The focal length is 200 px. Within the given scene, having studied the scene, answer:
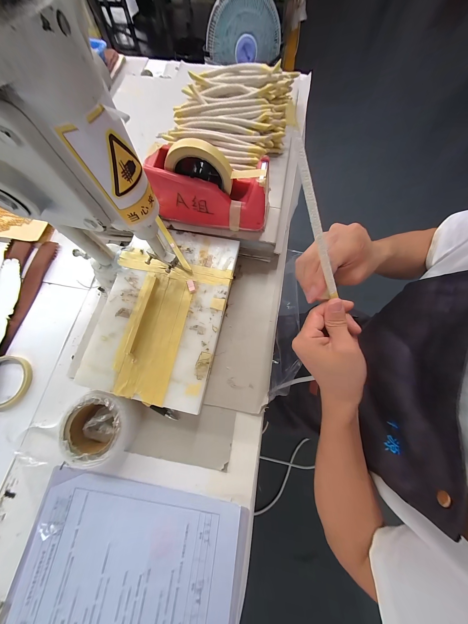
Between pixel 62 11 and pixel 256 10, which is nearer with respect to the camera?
pixel 62 11

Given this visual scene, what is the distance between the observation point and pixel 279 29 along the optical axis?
3.628 ft

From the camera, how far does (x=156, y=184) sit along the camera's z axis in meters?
0.320

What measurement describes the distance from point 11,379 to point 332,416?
527 mm

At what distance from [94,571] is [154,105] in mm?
887

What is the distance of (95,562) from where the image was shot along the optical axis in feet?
0.959

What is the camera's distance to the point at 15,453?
0.329 metres

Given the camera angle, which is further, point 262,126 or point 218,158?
point 262,126

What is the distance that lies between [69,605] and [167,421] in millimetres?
258

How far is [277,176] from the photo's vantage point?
0.416m

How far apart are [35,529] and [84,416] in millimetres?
176

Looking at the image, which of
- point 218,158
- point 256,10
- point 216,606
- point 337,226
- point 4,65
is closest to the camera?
point 4,65

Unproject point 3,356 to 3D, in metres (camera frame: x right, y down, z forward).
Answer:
(-0.419, 0.081, 0.365)

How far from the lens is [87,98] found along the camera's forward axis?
12.4 centimetres

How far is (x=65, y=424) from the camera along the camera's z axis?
301mm

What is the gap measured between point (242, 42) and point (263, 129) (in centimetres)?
123.0

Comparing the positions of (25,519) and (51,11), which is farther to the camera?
(25,519)

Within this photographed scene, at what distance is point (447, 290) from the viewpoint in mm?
235

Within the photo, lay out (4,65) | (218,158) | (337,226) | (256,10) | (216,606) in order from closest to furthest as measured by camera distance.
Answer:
1. (4,65)
2. (337,226)
3. (218,158)
4. (216,606)
5. (256,10)

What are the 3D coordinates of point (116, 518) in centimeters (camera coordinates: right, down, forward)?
(-17.9, 31.3, 30.5)

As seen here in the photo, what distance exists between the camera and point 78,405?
1.011ft

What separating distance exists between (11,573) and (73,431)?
0.204 metres

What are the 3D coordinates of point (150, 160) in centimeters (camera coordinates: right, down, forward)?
(-12.6, -23.0, 30.5)
